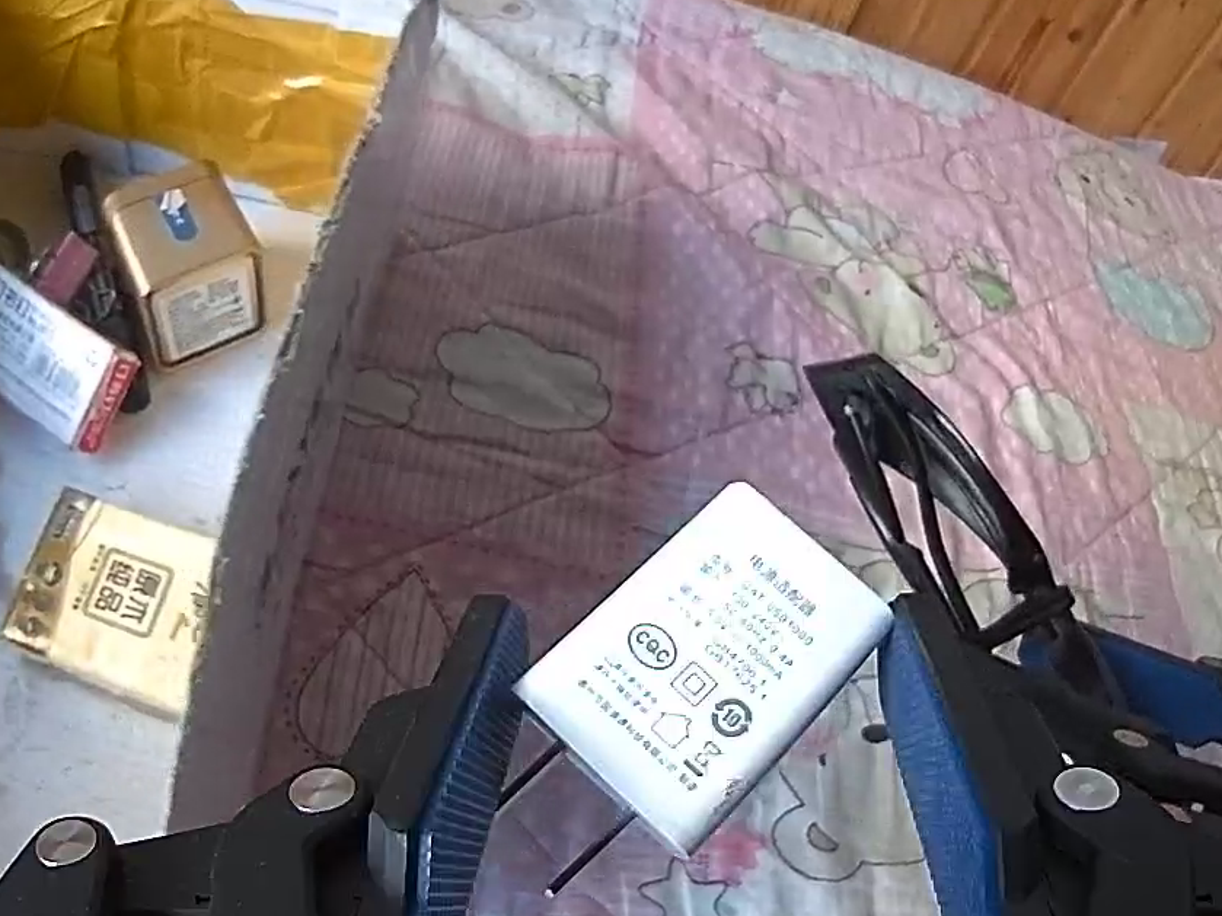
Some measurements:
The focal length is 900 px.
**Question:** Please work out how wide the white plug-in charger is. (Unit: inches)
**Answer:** 1.1

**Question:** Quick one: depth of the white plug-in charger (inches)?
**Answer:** 4.1

